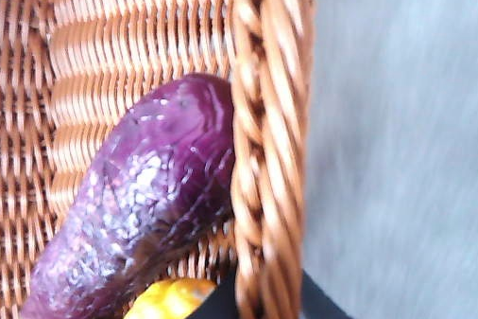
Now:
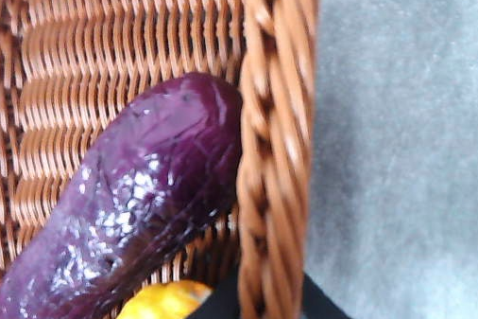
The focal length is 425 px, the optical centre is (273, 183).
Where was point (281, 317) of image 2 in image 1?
moved
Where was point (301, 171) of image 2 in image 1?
moved
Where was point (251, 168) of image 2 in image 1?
moved
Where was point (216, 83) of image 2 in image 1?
moved
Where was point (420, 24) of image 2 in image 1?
out of view
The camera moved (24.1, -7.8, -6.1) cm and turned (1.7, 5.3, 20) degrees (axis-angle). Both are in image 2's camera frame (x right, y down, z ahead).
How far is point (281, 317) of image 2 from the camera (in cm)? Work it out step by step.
Match in image 1: it moved, so can't triangulate
Depth by eye ≈ 8.9 cm
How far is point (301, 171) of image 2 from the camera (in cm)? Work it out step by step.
Match in image 1: it moved, so can't triangulate
Depth by eye ≈ 8.6 cm
